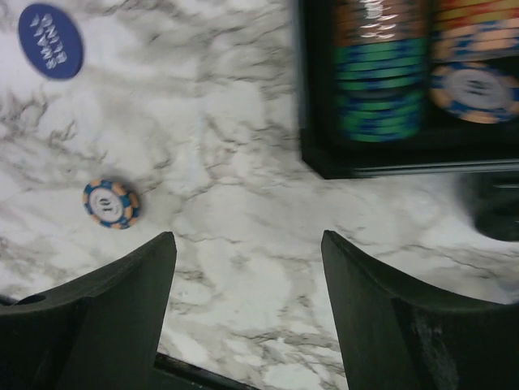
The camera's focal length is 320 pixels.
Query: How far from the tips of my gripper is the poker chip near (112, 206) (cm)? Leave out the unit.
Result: 14.0
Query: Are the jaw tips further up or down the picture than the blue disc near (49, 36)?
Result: down
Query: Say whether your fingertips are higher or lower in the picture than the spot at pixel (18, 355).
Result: higher
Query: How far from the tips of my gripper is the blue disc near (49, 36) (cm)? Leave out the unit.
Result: 19.6
